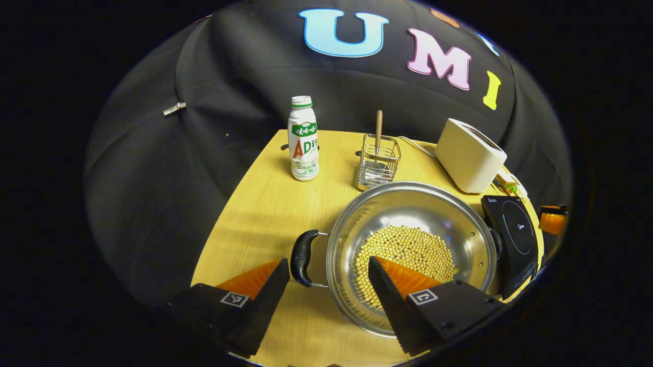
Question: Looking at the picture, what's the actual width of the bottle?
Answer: 5.3 cm

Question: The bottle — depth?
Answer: 26.4 cm

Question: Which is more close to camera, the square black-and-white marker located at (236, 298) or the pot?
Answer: the square black-and-white marker

